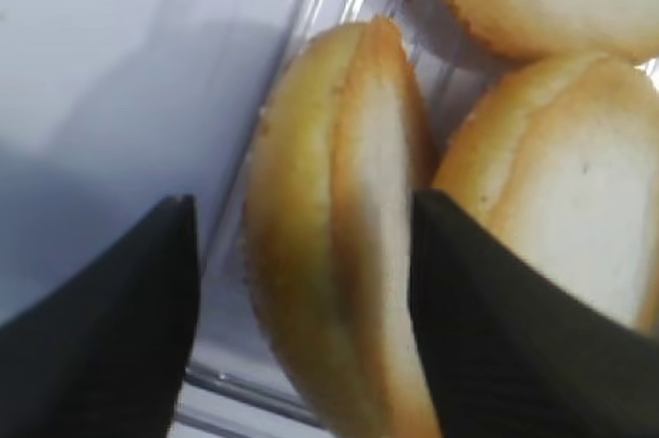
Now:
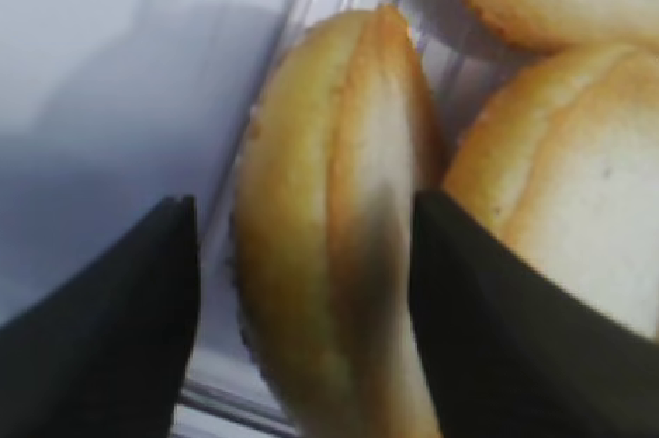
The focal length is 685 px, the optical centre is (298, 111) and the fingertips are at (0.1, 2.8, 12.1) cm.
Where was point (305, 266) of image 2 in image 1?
[311, 243]
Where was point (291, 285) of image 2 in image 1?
[300, 261]
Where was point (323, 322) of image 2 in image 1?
[327, 290]
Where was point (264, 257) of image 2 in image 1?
[275, 237]
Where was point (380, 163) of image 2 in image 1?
[377, 157]
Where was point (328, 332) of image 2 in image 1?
[331, 299]
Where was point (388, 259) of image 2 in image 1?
[386, 242]
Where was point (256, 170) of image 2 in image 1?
[267, 160]
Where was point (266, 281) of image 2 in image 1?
[276, 257]
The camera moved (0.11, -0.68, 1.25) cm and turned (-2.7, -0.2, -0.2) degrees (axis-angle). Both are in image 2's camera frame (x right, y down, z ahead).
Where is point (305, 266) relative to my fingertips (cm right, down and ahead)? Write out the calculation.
Same point in image 1: (311, 243)
Lens distortion: small
Corrected for the turn = (311, 243) rotated by (2.7, 0.2, 0.2) degrees = (313, 210)
Parallax in y = 210 − 266 = -56 px
Pixels from centre = 210 − 111 = 99 px
Depth = (focal length × move down − pixels from centre × move ahead) / parallax = (685 × (-0.68) − 99 × 1.25) / (-56) = (-465.8 − 123.75) / (-56) = -589.55 / (-56) = 10.5 cm
Right of the camera = (x − centre x) × depth / focal length = (305 − 298) × 10.5 / 685 = 0.1 cm
Down from the camera = (y − centre y) × depth / focal length = (266 − 111) × 10.5 / 685 = 2.4 cm
Offset = (right, down, depth) − fingertips = (0.1, 2.4, 10.5) − (0.1, 2.8, 12.1) = (0.0, -0.4, -1.6) cm
Between the fingers? yes
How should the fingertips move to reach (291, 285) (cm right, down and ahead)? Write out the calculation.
Same point in image 1: (300, 261)
Lens distortion: small
Corrected for the turn = (300, 261) rotated by (2.7, 0.2, 0.2) degrees = (302, 228)
Parallax in y = 228 − 285 = -57 px
Pixels from centre = 228 − 111 = 117 px
Depth = (focal length × move down − pixels from centre × move ahead) / parallax = (685 × (-0.68) − 117 × 1.25) / (-57) = (-465.8 − 146.25) / (-57) = -612.05 / (-57) = 10.7 cm
Right of the camera = (x − centre x) × depth / focal length = (291 − 298) × 10.7 / 685 = -0.1 cm
Down from the camera = (y − centre y) × depth / focal length = (285 − 111) × 10.7 / 685 = 2.7 cm
Offset = (right, down, depth) − fingertips = (-0.1, 2.7, 10.7) − (0.1, 2.8, 12.1) = (-0.2, -0.1, -1.4) cm
Between the fingers? yes
